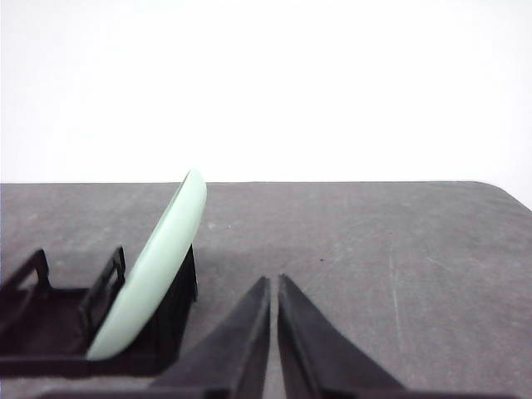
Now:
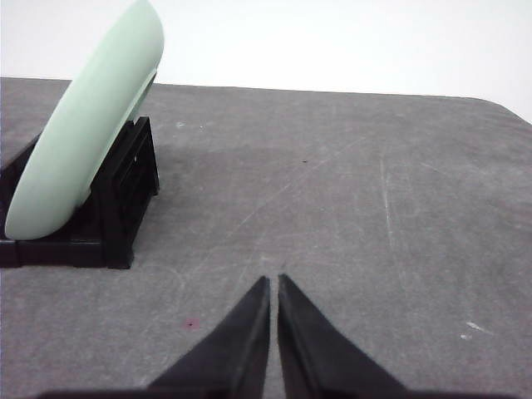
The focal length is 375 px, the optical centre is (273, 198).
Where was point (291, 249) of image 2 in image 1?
hidden
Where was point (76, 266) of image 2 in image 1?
[134, 376]
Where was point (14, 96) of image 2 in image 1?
[69, 203]
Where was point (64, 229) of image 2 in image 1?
[126, 346]
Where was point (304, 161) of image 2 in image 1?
[321, 259]
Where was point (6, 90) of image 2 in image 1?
[61, 197]
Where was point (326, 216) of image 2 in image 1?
[342, 318]
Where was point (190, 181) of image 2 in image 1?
[223, 285]
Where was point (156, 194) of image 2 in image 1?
[195, 300]
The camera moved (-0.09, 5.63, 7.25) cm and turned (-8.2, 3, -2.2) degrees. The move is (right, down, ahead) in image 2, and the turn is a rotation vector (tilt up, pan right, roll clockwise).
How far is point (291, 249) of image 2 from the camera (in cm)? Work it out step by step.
Match in image 1: hidden, so can't triangulate
Estimated depth ≈ 31.7 cm
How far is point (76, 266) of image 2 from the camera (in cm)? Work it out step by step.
Match in image 1: (134, 376)
Lens distortion: small
Without the rotation = (134, 376) rotated by (8.2, -3, 2.2) degrees = (114, 311)
Disparity in y = 311 - 266 = 45 px
Pixels from centre = 311 - 198 = 113 px
Depth = (focal length × move down - pixels from centre × move ahead) / disparity = (375 × 5.63 - 113 × 7.25) / 45 = (2111.25 - 819.25) / 45 = 1292 / 45 = 28.7 cm
